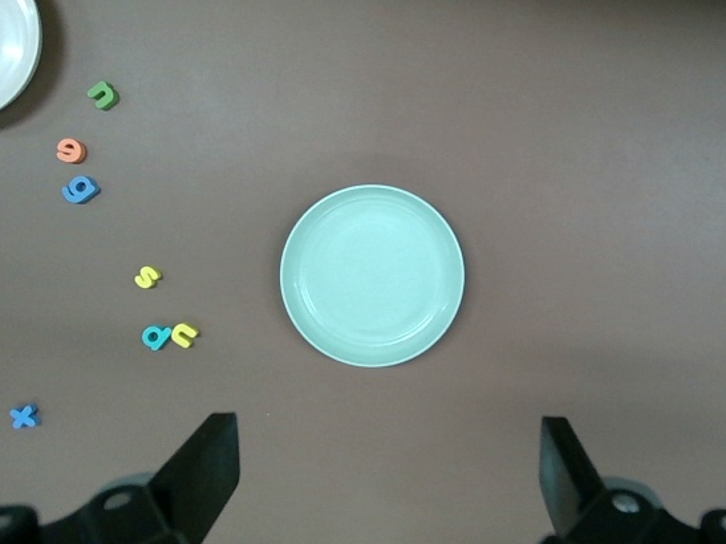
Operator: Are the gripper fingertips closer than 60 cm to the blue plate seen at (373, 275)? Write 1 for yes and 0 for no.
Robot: 1
